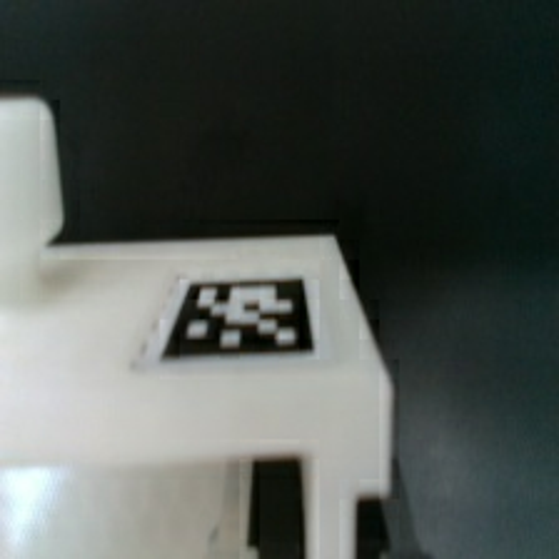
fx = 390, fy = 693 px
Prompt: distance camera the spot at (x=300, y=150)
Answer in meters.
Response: 0.089 m.

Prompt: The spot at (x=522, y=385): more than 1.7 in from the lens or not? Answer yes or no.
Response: Yes.

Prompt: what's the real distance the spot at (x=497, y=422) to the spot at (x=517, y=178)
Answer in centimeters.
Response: 3.4 cm.

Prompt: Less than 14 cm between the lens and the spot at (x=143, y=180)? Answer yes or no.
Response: Yes.

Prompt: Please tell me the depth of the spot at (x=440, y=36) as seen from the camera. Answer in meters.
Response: 0.085 m.

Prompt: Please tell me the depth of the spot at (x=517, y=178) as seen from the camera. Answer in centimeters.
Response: 8.9 cm.

